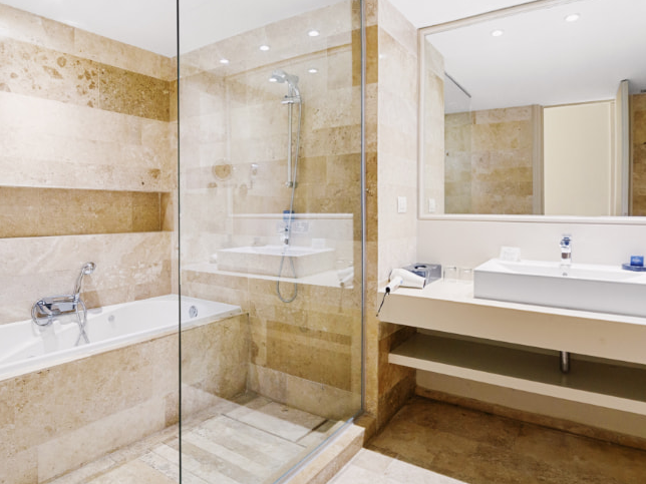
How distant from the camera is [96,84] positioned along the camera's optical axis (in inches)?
114

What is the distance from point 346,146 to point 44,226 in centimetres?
209

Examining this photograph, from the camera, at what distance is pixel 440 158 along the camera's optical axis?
8.69 ft

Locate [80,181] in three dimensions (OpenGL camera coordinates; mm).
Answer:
(-1670, 417, -2833)

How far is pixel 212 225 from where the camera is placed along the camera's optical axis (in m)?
1.36

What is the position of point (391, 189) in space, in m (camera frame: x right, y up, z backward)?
(0.39, 0.30, -2.37)

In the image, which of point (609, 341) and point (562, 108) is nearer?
point (609, 341)

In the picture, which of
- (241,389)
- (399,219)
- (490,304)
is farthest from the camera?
(399,219)

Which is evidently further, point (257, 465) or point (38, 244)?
point (38, 244)

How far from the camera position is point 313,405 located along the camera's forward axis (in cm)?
200

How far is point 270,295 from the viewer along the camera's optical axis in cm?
171

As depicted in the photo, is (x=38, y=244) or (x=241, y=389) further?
(x=38, y=244)

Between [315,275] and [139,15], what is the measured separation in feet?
6.60

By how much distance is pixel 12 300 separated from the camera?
8.44 feet

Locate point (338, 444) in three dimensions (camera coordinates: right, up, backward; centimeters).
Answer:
(7, -101, -213)

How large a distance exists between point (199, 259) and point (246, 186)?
0.33 m

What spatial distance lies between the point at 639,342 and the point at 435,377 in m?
1.32

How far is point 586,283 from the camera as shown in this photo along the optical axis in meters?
1.82

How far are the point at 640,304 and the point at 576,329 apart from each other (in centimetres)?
26

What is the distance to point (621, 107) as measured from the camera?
2174mm

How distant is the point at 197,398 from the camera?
4.39ft

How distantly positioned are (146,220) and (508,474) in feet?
9.68

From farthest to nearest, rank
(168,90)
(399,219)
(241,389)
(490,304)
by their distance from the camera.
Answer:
(168,90)
(399,219)
(490,304)
(241,389)
